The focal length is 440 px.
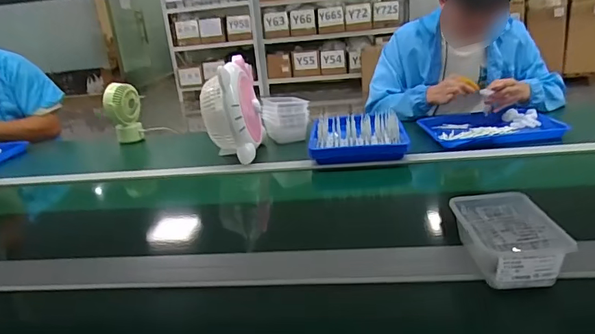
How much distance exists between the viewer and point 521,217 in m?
0.619

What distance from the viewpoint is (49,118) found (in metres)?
1.836

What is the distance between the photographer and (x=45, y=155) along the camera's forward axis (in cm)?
171.7

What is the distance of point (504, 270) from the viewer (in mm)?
568

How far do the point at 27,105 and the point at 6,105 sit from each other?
0.068m

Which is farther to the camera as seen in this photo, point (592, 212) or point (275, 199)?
point (592, 212)

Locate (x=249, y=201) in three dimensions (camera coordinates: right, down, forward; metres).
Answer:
(-0.130, 0.094, 1.206)

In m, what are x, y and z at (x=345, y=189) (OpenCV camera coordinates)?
(0.129, 0.059, 1.179)

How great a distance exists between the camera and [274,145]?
1.388 meters

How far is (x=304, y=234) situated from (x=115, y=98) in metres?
0.750

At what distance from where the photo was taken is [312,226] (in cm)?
140.0

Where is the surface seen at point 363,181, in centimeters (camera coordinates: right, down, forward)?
(17.5, 3.9, 117.5)

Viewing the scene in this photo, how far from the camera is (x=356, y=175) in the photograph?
116.8 centimetres

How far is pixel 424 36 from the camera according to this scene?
1494mm

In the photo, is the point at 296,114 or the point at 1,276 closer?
the point at 296,114

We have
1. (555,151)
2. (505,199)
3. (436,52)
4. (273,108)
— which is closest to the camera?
(505,199)

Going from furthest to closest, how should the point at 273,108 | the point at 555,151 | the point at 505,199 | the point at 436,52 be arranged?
the point at 436,52
the point at 273,108
the point at 555,151
the point at 505,199

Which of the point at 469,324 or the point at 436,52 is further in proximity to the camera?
the point at 436,52

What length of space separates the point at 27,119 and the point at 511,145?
1.753 m

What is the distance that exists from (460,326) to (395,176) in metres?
0.516

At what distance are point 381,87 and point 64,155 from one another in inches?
51.29

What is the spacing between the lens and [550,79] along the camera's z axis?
1452 mm

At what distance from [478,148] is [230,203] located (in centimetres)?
66.9
